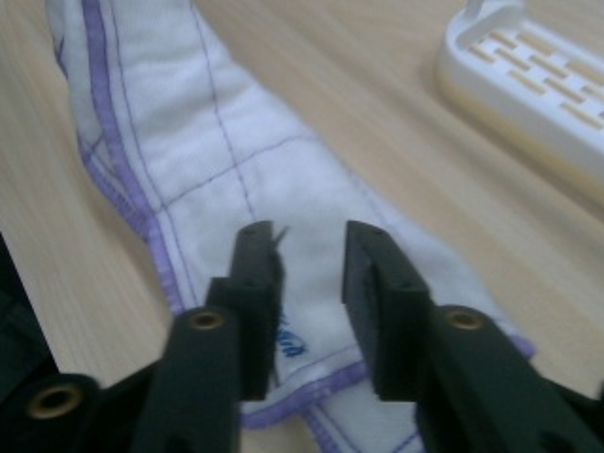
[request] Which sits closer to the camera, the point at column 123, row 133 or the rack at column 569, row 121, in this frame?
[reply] The point at column 123, row 133.
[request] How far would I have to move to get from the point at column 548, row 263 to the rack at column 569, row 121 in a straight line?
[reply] Straight line: 6.5 cm.
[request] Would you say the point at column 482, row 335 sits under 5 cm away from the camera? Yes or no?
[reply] No
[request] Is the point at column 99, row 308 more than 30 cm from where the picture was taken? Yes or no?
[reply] No
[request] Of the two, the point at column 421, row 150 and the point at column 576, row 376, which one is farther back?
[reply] The point at column 421, row 150, it's more distant.
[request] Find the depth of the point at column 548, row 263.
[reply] 18.7 cm, roughly.
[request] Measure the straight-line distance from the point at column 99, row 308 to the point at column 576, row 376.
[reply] I get 19.8 cm.
